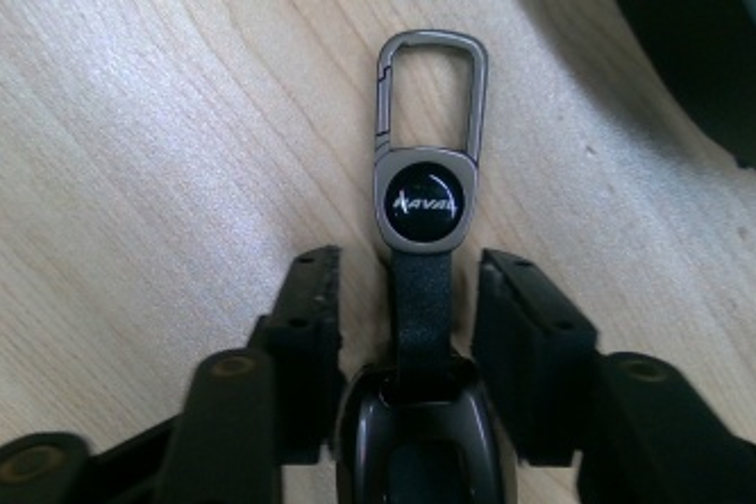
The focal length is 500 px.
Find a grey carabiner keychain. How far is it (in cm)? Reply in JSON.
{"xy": [425, 175], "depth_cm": 8.2}
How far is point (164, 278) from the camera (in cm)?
11.2
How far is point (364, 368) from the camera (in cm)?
9.5
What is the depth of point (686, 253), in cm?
11.0
